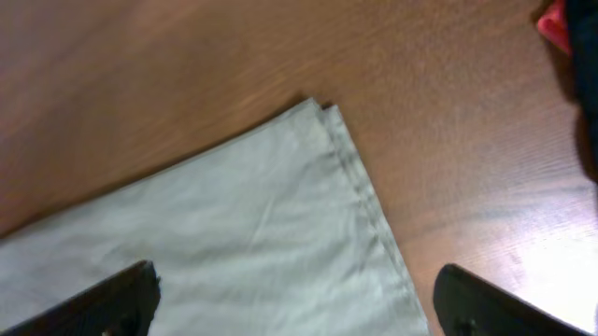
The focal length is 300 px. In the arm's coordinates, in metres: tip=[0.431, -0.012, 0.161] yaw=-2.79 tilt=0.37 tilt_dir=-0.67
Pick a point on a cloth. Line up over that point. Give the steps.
Cloth: at (256, 224)
Spot straight below the gripper: (337, 186)
Gap right in the picture: about -0.073 m
Gap up in the picture: about -0.039 m
Picture right, in the arm's axes = (cos(yaw), sin(yaw)) = (cos(-2.79), sin(-2.79)) = (-0.939, -0.344)
Picture up, in the arm's axes = (-sin(yaw), cos(yaw)) = (0.344, -0.939)
Move = gap right * picture right + gap up * picture up = -0.073 * (-0.939, -0.344) + (-0.039) * (0.344, -0.939) = (0.055, 0.062) m
New position = tip + move = (0.431, -0.012) + (0.055, 0.062) = (0.486, 0.050) m
Distance to move = sqrt(0.055^2 + 0.062^2) = 0.083 m
Lined up to begin with (within 0.02 m)? 0.083 >= 0.02, so no
